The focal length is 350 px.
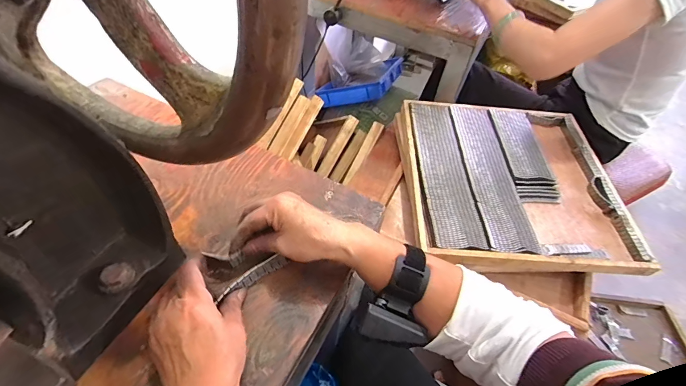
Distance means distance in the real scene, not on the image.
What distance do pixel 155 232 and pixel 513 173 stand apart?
636mm

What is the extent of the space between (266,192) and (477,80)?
71.9cm

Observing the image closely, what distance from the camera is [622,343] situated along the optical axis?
2.994 ft

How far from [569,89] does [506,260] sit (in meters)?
0.602

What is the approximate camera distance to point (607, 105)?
2.702 ft

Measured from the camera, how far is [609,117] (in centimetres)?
82.8

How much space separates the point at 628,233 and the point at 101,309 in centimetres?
78.9

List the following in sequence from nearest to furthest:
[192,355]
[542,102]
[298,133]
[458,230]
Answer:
[192,355] → [458,230] → [298,133] → [542,102]

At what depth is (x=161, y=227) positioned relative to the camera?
33.4cm

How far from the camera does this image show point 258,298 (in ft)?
1.177

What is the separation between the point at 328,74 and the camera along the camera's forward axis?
1314 millimetres

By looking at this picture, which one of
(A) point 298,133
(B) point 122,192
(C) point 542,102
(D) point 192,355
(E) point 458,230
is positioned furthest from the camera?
(C) point 542,102

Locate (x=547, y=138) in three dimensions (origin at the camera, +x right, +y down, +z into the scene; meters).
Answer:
(0.462, -0.123, 0.800)

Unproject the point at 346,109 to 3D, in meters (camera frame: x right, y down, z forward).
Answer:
(0.014, -0.311, 1.318)

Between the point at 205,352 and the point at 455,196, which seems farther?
the point at 455,196

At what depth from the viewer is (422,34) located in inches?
31.45

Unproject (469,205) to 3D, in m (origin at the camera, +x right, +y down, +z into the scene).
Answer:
(0.226, 0.023, 0.634)

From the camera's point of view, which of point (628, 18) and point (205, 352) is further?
point (628, 18)

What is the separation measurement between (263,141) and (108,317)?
426mm

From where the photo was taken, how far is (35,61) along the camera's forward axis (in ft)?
1.007

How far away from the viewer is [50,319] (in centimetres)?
25.4

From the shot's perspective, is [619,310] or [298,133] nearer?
[298,133]

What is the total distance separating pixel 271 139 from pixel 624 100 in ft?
2.576
